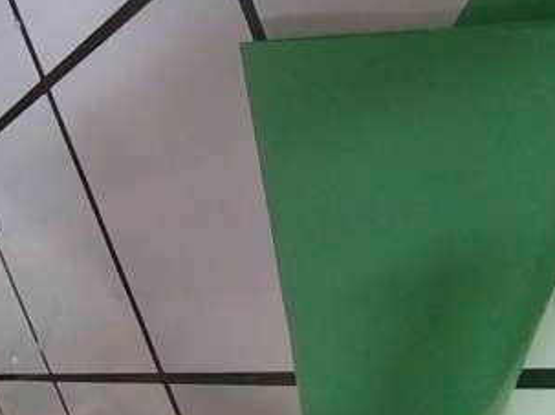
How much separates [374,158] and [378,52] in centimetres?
2.0

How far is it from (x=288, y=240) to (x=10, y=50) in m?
0.13

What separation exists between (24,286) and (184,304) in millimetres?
119

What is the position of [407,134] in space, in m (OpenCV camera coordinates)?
(0.023, -0.013, 0.129)

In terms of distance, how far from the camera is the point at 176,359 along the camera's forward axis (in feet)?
0.73

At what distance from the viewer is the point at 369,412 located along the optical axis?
0.528ft

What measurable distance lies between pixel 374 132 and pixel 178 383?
12.5 cm

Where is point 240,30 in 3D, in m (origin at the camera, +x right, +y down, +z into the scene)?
(-0.008, -0.037, 0.154)

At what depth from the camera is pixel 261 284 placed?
0.18m

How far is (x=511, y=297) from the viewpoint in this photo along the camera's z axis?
0.12 metres

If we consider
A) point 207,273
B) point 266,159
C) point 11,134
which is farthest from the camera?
point 11,134

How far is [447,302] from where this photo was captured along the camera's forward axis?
13.5cm

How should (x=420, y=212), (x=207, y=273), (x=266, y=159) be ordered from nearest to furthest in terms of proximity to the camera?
(x=420, y=212) → (x=266, y=159) → (x=207, y=273)

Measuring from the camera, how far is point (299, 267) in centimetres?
16.3

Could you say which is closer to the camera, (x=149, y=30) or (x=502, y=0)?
(x=502, y=0)

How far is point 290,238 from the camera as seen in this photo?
162 mm

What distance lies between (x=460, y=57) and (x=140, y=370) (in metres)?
0.17

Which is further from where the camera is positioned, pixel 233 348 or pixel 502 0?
pixel 233 348

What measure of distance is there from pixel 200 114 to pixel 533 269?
0.09 meters

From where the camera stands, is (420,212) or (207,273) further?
(207,273)

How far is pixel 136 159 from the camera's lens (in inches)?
7.93

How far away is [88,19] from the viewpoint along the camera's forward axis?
0.20 m

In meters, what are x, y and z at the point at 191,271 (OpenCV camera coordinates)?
(-0.024, 0.018, 0.199)
